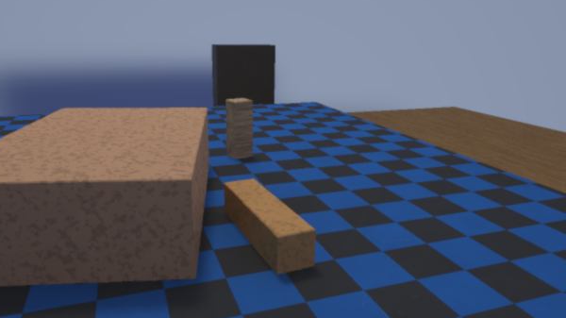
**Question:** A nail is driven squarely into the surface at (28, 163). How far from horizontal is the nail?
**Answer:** 90°.

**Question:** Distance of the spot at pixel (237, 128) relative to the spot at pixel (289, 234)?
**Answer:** 26cm.

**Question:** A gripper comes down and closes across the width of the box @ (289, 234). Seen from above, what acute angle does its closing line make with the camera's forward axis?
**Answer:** 64°.

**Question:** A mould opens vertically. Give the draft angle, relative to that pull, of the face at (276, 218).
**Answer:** 90°.

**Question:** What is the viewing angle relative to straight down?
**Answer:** 73°.

